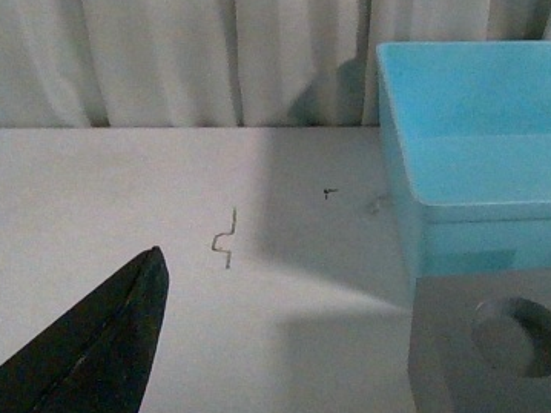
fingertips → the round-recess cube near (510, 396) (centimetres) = 21.5
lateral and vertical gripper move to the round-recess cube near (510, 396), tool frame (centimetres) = right 6.6 / down 17.7
